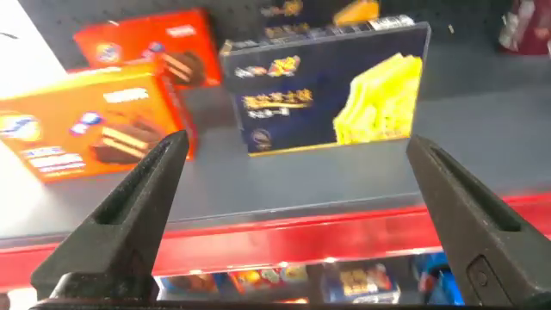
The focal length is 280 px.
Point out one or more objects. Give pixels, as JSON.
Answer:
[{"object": "navy box", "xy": [327, 86]}, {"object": "shelf", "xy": [258, 185]}]

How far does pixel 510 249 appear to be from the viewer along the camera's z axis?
0.072 metres

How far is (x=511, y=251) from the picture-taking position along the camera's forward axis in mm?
71
